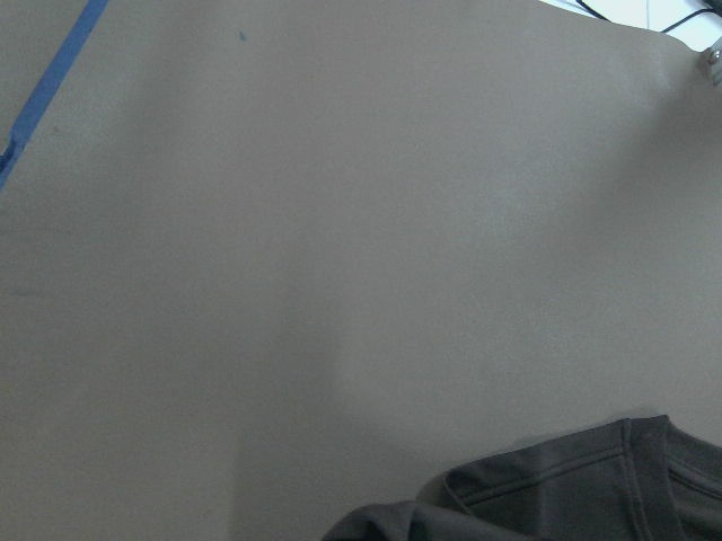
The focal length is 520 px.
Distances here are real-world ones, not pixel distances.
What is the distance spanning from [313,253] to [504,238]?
0.334 ft

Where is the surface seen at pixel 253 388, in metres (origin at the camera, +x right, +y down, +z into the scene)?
(-0.046, 0.049, 0.225)

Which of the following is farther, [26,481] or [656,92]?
[656,92]

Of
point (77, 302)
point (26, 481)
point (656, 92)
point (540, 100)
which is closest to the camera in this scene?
point (26, 481)

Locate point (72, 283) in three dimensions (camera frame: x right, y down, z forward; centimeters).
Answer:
(-12.5, 0.4, 22.7)

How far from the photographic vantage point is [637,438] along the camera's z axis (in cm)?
24.7

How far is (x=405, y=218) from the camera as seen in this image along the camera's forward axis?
269 mm

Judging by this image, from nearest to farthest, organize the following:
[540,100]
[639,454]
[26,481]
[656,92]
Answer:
[26,481] → [639,454] → [540,100] → [656,92]

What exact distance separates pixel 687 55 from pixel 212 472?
0.387 meters

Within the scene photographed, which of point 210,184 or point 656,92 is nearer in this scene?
point 210,184

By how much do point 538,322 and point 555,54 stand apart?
181mm

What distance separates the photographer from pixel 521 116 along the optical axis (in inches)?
12.11

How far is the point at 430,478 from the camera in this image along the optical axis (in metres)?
0.225

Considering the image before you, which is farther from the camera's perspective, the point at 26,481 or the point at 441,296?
the point at 441,296

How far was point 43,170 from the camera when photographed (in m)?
0.242

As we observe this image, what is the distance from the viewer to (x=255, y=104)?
0.277 metres

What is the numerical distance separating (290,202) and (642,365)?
0.195 meters

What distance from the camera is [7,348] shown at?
213mm

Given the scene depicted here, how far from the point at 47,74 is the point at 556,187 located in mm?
273

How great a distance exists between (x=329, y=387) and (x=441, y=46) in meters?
0.214

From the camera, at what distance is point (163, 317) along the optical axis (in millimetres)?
229

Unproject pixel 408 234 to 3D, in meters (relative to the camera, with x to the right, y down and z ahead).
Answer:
(0.024, -0.020, 0.266)

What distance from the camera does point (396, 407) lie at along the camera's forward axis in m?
0.234
